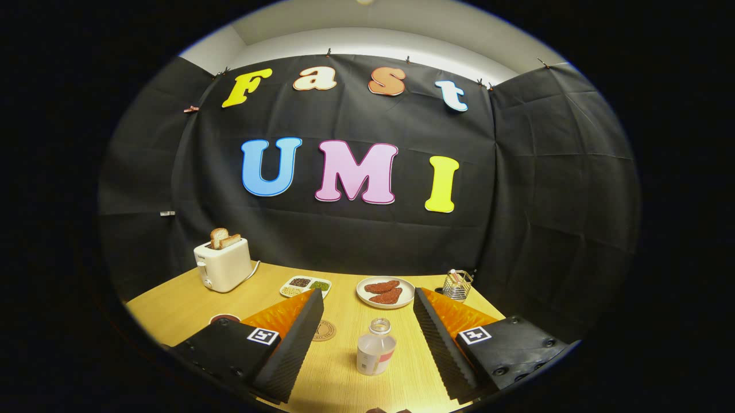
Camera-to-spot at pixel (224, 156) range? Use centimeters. roughly 70 centimeters
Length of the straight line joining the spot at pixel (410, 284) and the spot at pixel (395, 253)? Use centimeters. roughly 26 centimeters
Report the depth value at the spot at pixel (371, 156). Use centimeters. roughly 79 centimeters
